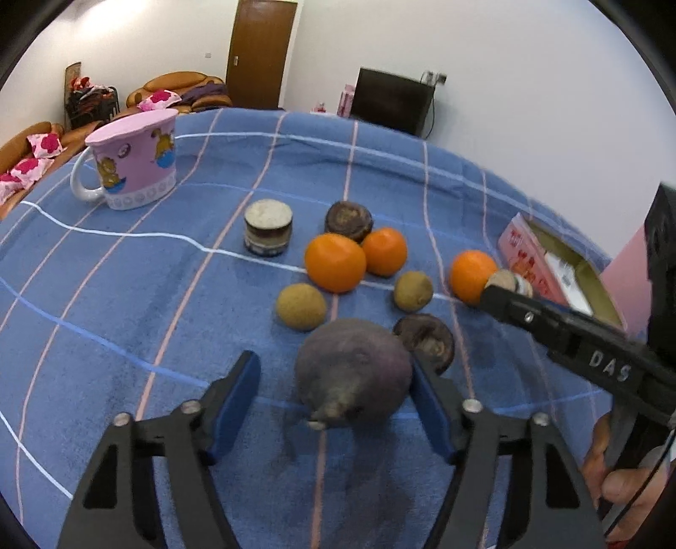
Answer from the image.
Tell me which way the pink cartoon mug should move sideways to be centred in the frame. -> right
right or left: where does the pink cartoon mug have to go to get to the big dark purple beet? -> right
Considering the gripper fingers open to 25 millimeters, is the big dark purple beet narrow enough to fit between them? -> nope
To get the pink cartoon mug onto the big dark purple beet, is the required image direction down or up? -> down
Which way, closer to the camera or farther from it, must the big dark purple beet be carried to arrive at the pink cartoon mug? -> farther
